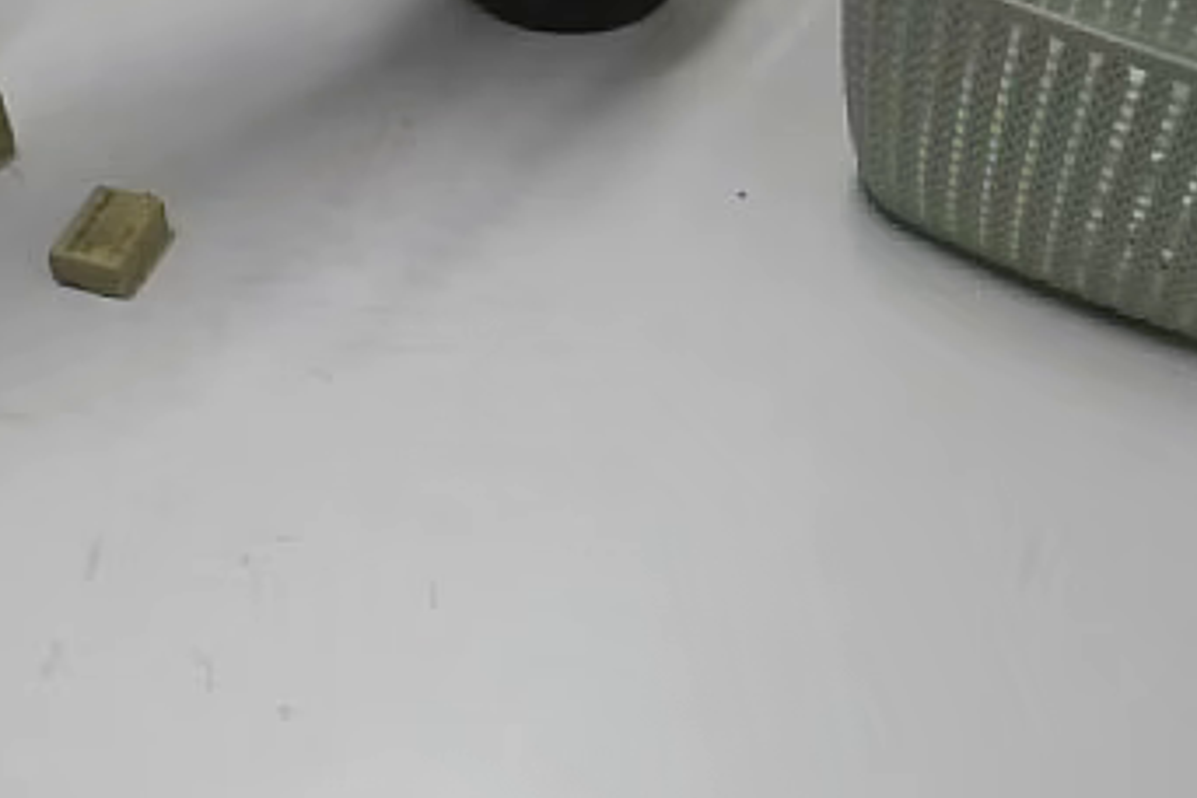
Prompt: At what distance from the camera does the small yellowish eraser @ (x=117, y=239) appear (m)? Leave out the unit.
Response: 0.483

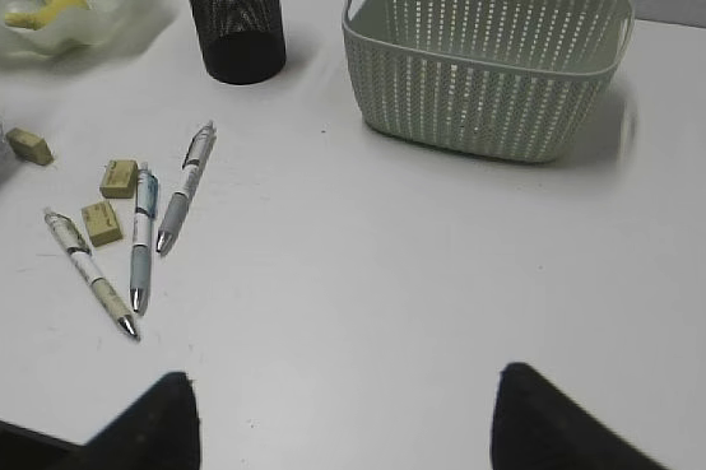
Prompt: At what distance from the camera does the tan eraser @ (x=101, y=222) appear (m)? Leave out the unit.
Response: 0.452

